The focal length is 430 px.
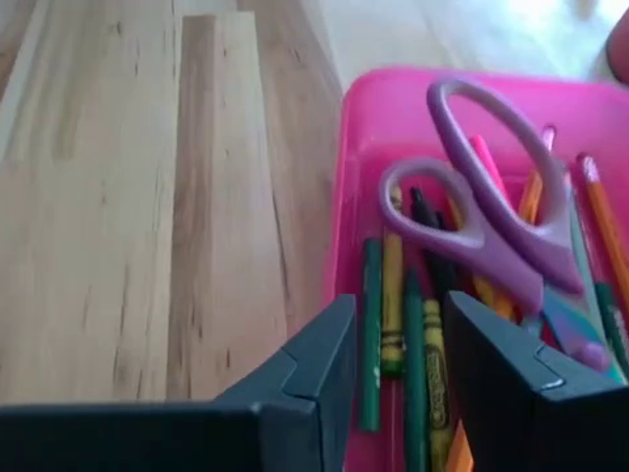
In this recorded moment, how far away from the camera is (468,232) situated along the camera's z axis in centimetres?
15.0

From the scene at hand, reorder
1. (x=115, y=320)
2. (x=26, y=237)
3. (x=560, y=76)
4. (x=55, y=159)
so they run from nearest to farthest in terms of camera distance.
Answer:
(x=115, y=320)
(x=26, y=237)
(x=55, y=159)
(x=560, y=76)

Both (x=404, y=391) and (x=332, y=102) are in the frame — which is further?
(x=332, y=102)

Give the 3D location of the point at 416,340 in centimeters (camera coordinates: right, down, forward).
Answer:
(3.7, 3.8, 15.2)

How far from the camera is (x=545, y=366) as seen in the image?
6.2 centimetres

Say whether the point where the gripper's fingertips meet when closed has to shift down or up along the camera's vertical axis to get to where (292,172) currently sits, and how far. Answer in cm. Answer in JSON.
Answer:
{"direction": "up", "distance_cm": 5.0}

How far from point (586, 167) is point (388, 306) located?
12.2 cm

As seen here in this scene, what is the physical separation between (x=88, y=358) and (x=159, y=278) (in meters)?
0.04

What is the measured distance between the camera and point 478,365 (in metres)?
0.08

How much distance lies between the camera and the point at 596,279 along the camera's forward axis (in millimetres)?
166

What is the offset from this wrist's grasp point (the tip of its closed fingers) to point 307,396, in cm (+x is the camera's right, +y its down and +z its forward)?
(-2.2, 0.3, -4.9)

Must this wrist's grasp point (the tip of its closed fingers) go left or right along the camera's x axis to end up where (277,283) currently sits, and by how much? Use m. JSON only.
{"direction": "left", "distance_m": 0.036}

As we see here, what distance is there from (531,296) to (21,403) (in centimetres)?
17.9

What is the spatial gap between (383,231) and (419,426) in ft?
0.26

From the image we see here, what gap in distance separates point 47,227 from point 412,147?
0.17 m

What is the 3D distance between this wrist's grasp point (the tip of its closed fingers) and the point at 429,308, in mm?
56

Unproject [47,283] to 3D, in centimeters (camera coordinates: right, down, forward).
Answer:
(-10.6, 1.9, 17.9)

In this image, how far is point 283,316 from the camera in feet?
0.55

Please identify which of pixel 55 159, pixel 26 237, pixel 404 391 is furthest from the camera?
pixel 55 159

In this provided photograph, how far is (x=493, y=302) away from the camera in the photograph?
15.1cm

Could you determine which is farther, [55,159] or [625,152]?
[55,159]

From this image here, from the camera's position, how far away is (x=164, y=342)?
0.539ft

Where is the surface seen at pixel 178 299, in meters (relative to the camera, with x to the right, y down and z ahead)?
(-0.053, 0.025, 0.174)

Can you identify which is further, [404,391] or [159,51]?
[159,51]

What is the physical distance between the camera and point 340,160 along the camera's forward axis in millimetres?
163

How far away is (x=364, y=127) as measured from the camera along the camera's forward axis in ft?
0.63

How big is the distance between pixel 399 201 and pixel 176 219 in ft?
0.32
